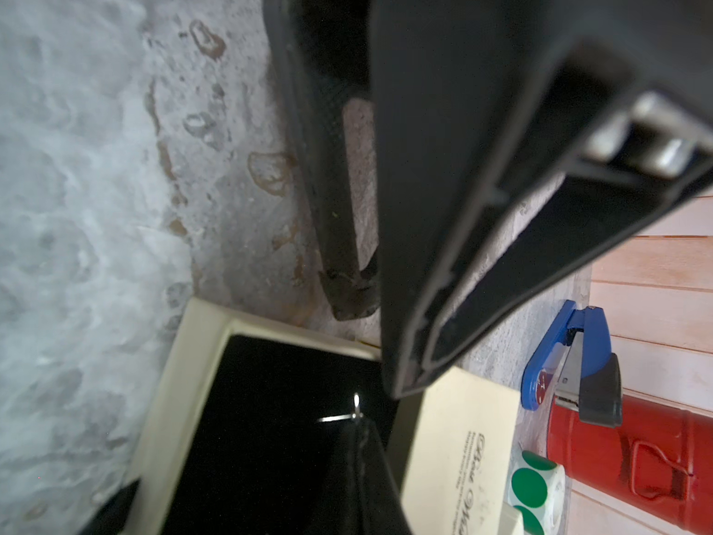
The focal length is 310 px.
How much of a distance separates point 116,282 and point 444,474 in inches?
4.40

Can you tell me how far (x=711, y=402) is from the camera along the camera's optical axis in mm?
370

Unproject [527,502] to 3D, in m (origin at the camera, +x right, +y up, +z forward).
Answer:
(0.130, -0.166, 0.236)

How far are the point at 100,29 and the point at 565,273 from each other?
0.365ft

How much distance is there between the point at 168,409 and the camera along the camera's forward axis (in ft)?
0.236

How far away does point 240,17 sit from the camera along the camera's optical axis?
0.086m

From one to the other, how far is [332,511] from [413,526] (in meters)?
0.047

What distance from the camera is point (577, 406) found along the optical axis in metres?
0.232

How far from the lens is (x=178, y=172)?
7.8cm

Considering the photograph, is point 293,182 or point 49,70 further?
point 293,182

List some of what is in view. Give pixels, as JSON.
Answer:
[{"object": "thin silver earring", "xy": [330, 419]}]

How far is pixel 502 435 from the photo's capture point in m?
0.134

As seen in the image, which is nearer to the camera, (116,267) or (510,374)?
(116,267)

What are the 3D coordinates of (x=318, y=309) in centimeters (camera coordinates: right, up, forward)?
(-1.4, -1.4, 10.8)

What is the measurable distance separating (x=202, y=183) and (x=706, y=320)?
0.574 meters

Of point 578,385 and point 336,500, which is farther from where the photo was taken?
point 578,385

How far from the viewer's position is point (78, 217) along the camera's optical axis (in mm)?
66

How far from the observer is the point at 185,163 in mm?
79
